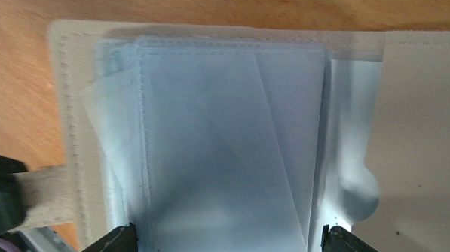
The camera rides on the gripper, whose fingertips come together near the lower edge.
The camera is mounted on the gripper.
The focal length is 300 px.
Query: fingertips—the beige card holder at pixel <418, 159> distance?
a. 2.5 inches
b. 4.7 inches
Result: a. 2.5 inches
